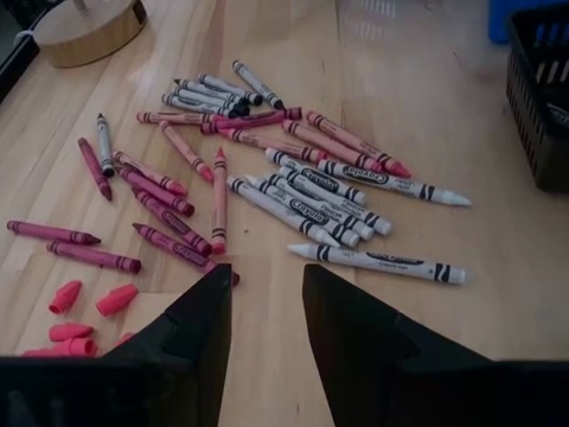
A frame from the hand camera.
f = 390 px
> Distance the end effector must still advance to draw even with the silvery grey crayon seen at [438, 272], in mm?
78 mm
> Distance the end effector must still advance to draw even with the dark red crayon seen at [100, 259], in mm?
135 mm
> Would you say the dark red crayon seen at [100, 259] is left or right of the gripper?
left
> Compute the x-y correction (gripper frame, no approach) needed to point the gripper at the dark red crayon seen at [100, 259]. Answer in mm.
102 mm left and 59 mm down
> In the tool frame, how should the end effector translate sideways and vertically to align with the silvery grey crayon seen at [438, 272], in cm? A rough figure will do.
9 cm right and 4 cm down
